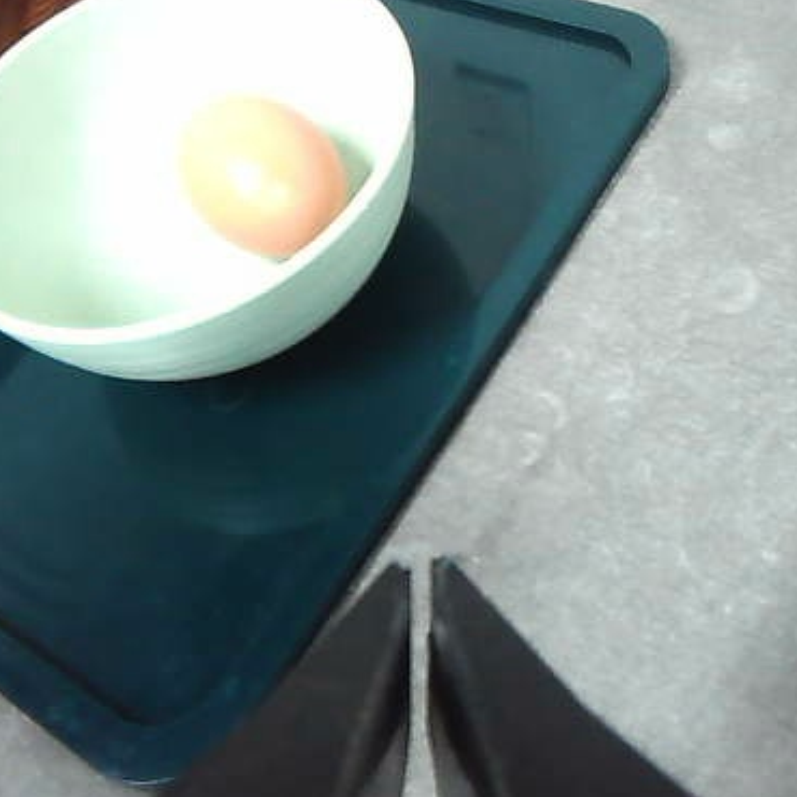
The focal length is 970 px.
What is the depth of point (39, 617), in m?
0.251
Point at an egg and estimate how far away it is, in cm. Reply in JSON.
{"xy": [261, 173], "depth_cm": 25.6}
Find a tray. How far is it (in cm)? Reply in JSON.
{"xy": [128, 550], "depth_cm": 25.6}
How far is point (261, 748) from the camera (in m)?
0.080
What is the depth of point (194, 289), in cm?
29.0
